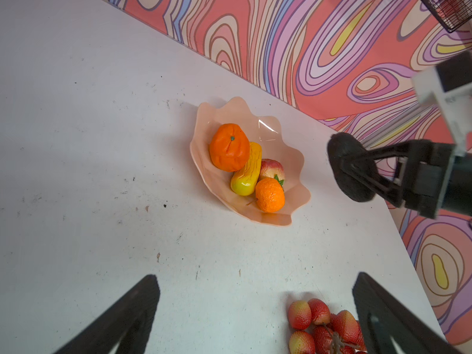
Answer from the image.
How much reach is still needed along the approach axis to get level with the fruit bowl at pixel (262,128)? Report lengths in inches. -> 15.2 inches
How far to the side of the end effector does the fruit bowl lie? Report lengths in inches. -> 1.1 inches right
